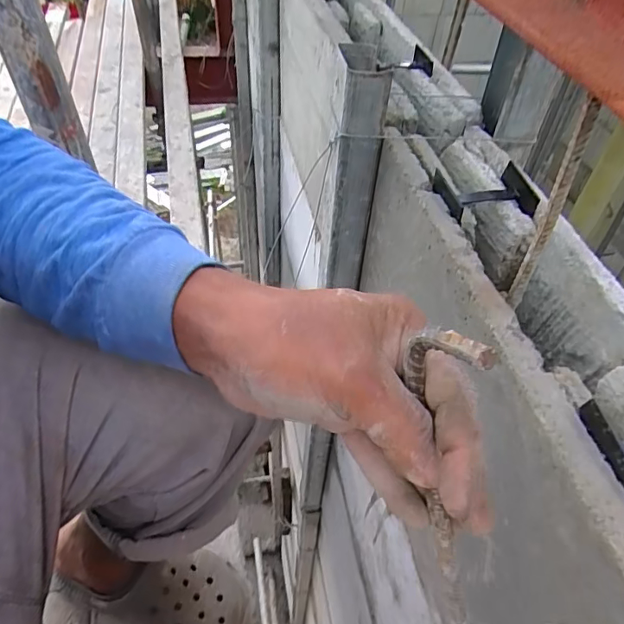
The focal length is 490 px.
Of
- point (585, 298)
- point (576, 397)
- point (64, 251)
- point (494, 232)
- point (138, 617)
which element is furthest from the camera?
point (138, 617)

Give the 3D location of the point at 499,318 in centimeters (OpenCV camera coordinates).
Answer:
(13.5, 0.5, 35.3)

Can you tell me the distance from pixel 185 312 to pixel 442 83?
0.520m

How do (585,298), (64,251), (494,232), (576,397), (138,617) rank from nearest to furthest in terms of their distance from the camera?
(64,251), (576,397), (585,298), (494,232), (138,617)

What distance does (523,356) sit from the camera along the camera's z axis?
0.331 meters

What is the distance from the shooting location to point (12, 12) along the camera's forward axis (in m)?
0.427

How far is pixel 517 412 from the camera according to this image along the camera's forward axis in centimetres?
32.6

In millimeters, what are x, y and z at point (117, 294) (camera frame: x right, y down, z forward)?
(-99, -9, 249)

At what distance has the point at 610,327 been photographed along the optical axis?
369mm

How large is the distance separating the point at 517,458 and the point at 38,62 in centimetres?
53.1

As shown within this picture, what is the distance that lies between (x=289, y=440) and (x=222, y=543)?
4.794 feet

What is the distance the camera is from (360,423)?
0.207 m

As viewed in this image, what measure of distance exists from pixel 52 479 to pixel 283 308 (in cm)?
24.0

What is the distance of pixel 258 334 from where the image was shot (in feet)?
0.687

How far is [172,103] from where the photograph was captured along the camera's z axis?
170.1 cm

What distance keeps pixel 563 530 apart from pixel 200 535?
0.350 m

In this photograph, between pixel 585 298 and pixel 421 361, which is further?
pixel 585 298

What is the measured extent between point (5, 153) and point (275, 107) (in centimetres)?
103.6

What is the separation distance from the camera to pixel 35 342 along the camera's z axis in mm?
345

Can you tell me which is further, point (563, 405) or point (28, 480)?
point (28, 480)

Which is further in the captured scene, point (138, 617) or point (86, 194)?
point (138, 617)

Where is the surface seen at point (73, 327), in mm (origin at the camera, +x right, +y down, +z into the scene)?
(-139, 9, 285)

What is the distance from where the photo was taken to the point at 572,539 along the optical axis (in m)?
0.283
